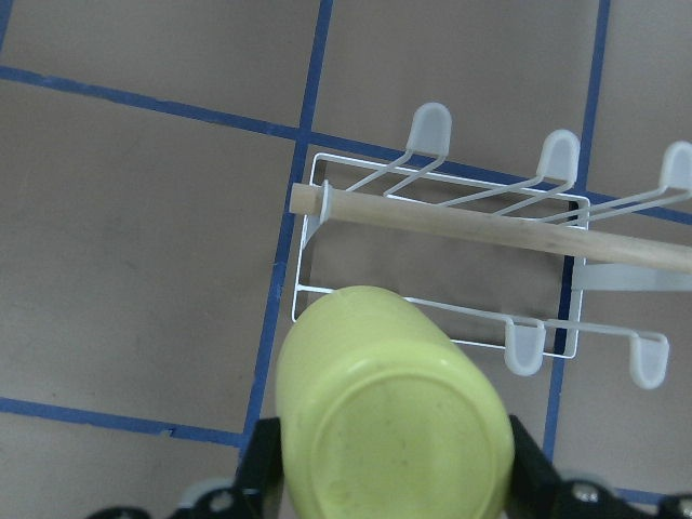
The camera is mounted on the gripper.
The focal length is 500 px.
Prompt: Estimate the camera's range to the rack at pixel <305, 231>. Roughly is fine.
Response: around 388 mm

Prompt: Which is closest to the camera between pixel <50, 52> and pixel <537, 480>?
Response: pixel <537, 480>

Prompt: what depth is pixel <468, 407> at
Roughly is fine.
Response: around 125 mm

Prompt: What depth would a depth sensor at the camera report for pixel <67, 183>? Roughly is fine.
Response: around 372 mm

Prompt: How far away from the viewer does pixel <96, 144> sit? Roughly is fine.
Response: around 376 mm

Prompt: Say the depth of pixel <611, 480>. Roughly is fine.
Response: around 408 mm

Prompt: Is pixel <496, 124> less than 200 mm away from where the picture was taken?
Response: no

